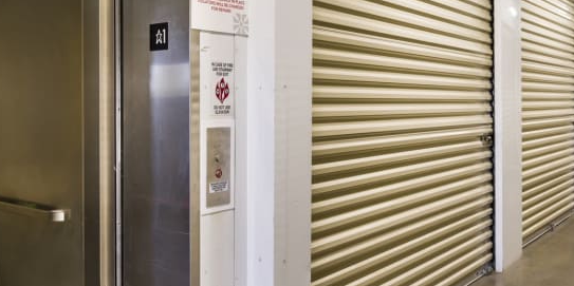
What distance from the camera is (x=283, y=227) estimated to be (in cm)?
281

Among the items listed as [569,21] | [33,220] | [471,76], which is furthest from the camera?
[569,21]

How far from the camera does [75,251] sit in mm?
3018

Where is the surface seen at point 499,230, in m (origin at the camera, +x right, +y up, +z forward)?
(1.81, -0.75, 5.29)

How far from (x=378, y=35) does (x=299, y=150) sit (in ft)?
3.97

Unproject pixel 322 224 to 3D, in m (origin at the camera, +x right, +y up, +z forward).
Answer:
(0.19, -0.43, 3.28)

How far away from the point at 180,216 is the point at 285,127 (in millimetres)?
629

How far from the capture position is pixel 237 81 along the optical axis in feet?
8.90

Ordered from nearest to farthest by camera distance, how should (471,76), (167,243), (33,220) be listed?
(167,243)
(33,220)
(471,76)

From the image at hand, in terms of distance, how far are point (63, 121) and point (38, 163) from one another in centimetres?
33

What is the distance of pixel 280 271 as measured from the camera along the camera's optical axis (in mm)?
2785

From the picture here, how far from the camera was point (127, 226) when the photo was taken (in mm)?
2835

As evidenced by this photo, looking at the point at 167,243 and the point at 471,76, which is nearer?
the point at 167,243

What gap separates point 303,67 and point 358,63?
726mm

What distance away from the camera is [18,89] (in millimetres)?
3347

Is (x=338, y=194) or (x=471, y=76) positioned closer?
(x=338, y=194)

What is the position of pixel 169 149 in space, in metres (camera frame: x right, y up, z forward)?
(-0.50, -0.03, 2.59)

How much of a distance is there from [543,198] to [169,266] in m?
5.23

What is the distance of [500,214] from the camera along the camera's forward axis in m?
5.28

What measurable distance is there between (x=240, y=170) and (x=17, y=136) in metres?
1.43

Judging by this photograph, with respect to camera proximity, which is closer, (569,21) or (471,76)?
(471,76)

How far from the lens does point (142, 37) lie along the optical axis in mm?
2703
